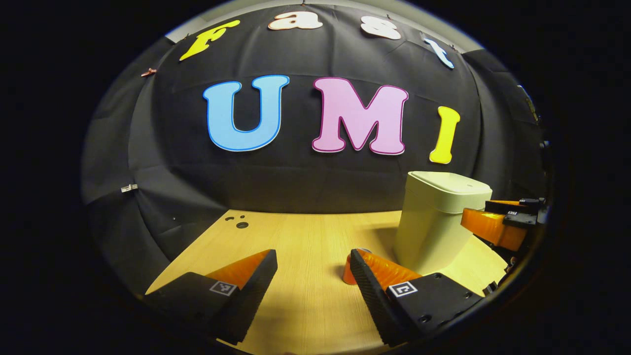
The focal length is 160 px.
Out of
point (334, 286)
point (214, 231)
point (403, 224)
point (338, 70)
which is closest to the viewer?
point (334, 286)

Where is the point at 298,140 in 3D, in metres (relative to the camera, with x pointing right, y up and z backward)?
(-0.055, 0.165, -0.535)

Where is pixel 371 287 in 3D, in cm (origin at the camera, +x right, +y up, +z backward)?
(3.8, -8.0, -7.9)

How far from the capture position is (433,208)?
24.7cm

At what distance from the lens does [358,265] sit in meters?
0.115

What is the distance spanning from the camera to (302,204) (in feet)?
2.148

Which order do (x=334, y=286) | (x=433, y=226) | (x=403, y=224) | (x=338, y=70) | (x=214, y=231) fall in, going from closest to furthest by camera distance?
(x=433, y=226)
(x=334, y=286)
(x=403, y=224)
(x=338, y=70)
(x=214, y=231)

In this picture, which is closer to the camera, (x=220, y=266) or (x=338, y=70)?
(x=220, y=266)

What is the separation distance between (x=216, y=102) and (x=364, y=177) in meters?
0.670

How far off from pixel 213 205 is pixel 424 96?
109.0cm

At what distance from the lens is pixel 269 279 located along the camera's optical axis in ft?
0.383

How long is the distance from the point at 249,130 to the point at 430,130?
70.9 centimetres

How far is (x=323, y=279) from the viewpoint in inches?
13.35

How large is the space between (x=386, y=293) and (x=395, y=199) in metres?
0.665

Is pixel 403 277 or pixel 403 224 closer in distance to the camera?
pixel 403 277

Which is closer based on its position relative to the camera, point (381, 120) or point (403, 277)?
point (403, 277)

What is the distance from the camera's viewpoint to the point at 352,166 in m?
0.579

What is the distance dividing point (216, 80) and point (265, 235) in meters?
0.719

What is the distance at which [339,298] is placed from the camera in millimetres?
272

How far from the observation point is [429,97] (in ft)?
1.427

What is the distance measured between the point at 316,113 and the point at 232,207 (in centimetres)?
59.2

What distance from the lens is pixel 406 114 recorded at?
18.69 inches

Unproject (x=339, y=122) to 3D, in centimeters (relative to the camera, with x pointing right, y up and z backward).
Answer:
(8.5, 23.5, -50.3)
